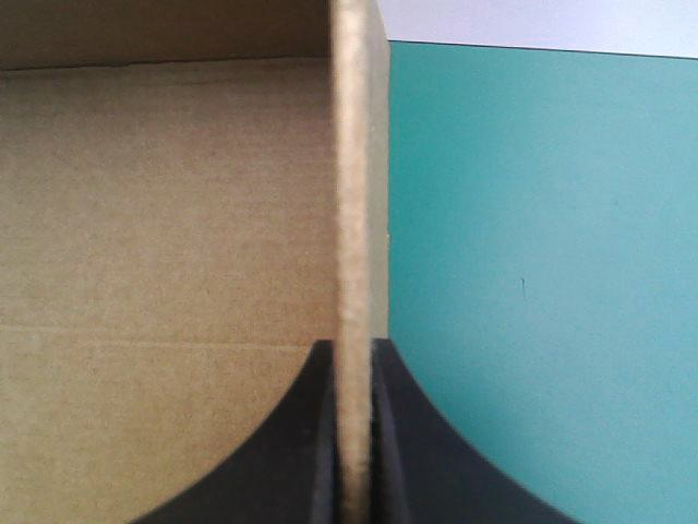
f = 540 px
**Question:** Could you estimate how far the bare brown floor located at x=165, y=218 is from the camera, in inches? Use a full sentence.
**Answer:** The bare brown floor located at x=165, y=218 appears at a camera distance of 6.5 in.

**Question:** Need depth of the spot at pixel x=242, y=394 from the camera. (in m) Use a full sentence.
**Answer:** Along the camera's viewing axis, the spot at pixel x=242, y=394 is 0.169 m out.

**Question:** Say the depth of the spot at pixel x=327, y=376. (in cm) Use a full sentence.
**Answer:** The spot at pixel x=327, y=376 lies at roughly 9.9 cm from the camera.

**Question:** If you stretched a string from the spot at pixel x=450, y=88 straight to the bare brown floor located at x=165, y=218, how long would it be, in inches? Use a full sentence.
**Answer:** From the spot at pixel x=450, y=88 to the bare brown floor located at x=165, y=218 it is 14.9 in.

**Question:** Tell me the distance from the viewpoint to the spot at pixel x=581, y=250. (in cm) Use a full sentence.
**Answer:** The camera sees the spot at pixel x=581, y=250 at a depth of 38.6 cm.

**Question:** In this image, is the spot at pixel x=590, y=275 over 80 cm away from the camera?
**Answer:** No

